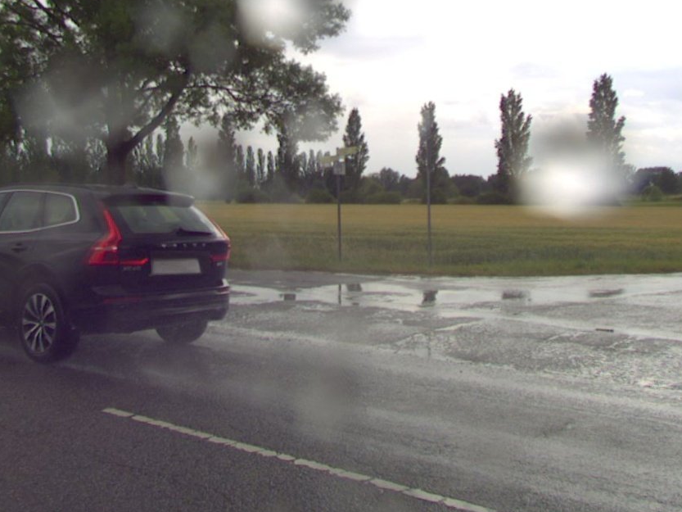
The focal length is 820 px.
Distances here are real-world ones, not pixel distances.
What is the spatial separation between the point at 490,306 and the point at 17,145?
1078 inches

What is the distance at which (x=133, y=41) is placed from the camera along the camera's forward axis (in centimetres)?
2043

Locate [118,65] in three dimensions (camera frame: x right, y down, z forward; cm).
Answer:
(-659, -546, 2333)

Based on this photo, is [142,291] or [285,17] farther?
[285,17]

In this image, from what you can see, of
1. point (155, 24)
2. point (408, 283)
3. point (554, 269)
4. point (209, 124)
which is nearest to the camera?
point (408, 283)

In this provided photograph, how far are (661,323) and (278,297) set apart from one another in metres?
6.75

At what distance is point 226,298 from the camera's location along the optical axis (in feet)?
20.0

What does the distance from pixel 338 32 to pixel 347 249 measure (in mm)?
10085

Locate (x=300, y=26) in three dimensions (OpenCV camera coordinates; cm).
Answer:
(-106, -567, 2042)

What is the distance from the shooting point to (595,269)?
2085 centimetres

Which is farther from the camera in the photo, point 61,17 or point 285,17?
point 61,17

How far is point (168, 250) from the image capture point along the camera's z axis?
20.4 feet

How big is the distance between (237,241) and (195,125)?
26.5 m

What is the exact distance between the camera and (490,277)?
1855 cm

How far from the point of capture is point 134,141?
83.2 ft

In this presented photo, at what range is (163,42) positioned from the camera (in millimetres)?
20308

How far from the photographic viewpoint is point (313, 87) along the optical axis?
22378 mm

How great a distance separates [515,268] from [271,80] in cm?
914

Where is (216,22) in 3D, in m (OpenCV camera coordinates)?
(-3.11, -5.63, 19.75)

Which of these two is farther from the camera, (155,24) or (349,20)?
(349,20)

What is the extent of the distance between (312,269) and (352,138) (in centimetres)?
1286

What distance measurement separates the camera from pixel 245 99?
27272mm

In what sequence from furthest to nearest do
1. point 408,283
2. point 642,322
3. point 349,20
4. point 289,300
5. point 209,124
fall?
1. point 209,124
2. point 349,20
3. point 408,283
4. point 642,322
5. point 289,300
